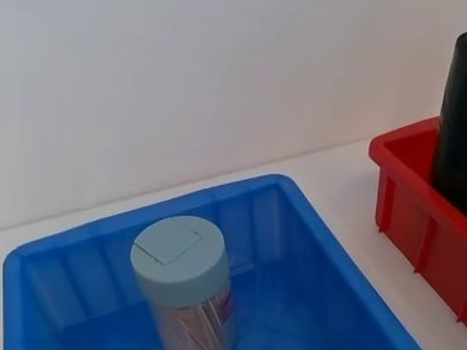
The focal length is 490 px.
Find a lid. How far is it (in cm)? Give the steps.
Location: (180, 261)
Endpoints: (133, 269), (226, 254)
Apparent size = sqrt((226 - 133)^2 + (269 - 254)^2) = 94 px
Physical size: about 4.5 cm
Depth = focal length * physical size / apparent size = 490 * 4.5 / 94 = 23.5 cm
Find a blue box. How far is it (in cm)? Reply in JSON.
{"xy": [81, 345], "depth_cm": 29.8}
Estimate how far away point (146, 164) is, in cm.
40.1
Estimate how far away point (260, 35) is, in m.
0.365
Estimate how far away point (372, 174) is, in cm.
42.7
